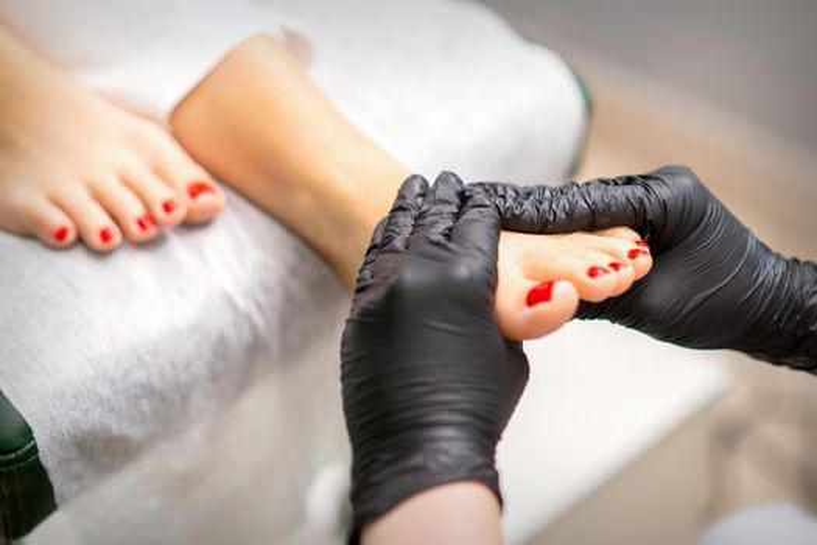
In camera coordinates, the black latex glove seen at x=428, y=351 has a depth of 0.63 m.
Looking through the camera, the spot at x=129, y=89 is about 0.80 m away.
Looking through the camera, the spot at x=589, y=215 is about 0.71 m away.
